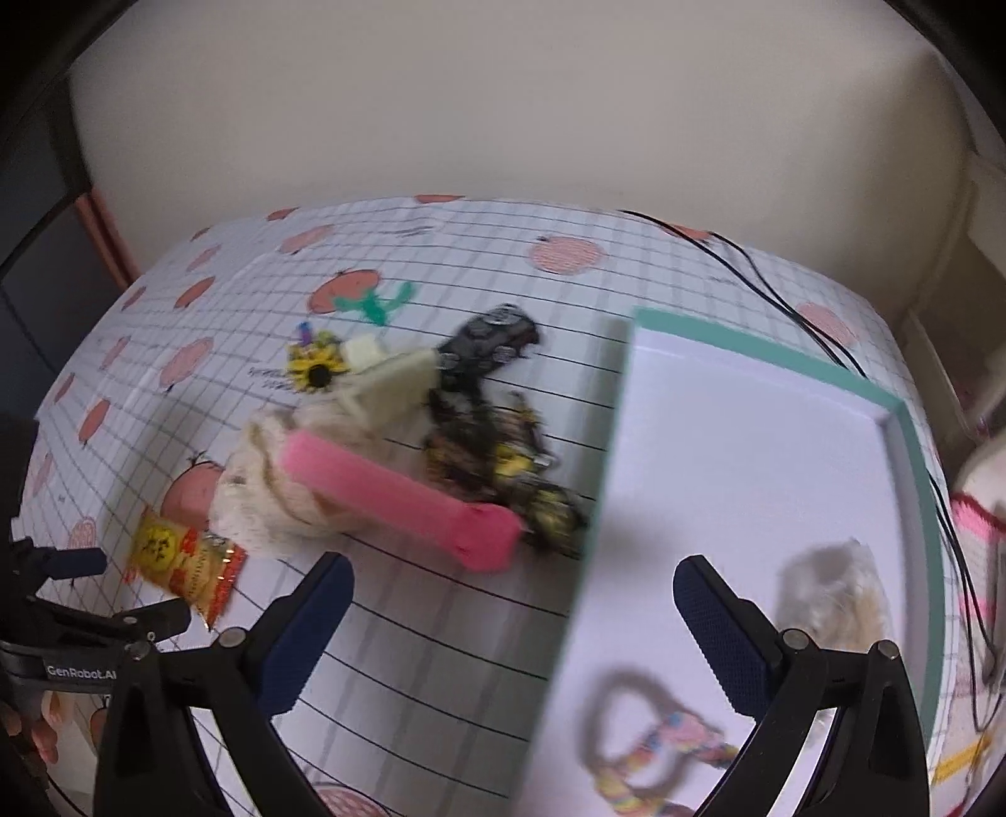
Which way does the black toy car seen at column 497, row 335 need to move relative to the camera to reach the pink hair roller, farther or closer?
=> closer
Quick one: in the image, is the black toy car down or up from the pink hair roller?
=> up
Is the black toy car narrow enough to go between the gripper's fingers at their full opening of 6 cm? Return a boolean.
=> true
